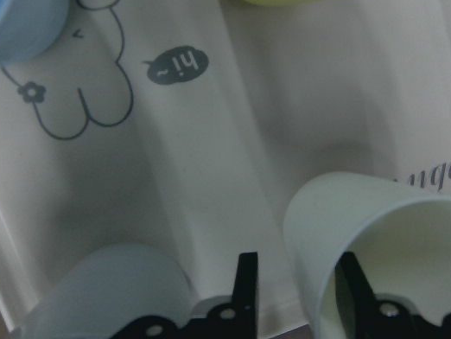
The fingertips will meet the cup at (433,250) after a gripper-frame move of six centimetres right, one centimetre up and one centimetre forward.
